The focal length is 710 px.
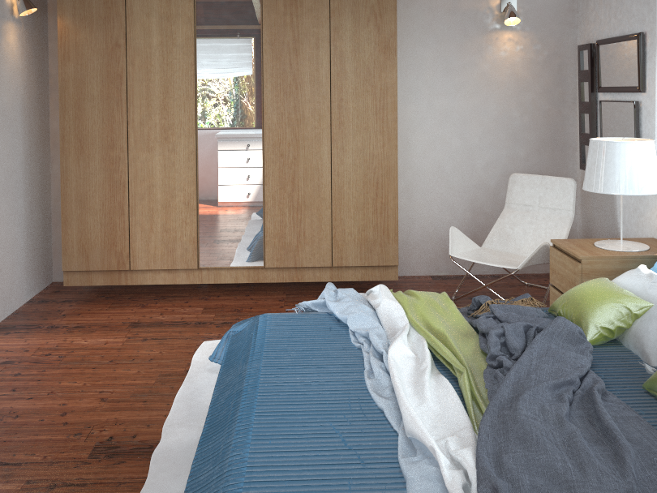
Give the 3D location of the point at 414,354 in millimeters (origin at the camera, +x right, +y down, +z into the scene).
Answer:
(337, 411, 2893)

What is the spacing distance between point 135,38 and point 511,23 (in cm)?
268

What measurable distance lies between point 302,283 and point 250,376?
7.94ft

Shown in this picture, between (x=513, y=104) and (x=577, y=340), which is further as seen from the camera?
(x=513, y=104)

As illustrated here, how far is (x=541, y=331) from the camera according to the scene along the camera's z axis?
2.68 m

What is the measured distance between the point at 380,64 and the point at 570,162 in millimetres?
1762

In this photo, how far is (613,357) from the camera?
2.97 metres

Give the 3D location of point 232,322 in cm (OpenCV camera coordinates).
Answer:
(-58, 44, 440)

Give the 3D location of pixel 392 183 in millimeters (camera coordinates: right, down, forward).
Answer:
(424, -412, 4662)

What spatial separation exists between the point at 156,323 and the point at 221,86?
1.52 m

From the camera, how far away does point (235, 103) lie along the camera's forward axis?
14.8 ft

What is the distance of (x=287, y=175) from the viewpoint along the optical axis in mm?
4625

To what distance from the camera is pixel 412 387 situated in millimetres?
2604

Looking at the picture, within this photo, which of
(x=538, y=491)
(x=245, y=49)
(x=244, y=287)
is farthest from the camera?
(x=244, y=287)

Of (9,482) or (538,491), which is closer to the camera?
(538,491)

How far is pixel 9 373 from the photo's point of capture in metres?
3.66

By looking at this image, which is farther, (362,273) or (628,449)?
(362,273)

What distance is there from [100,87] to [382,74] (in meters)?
1.83

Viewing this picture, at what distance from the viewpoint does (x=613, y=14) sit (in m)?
4.46

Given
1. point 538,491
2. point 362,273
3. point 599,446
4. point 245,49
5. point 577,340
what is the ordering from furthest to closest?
point 362,273, point 245,49, point 577,340, point 599,446, point 538,491

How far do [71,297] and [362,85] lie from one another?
7.97 feet

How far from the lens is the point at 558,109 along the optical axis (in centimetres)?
519

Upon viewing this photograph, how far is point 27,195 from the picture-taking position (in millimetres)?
4744
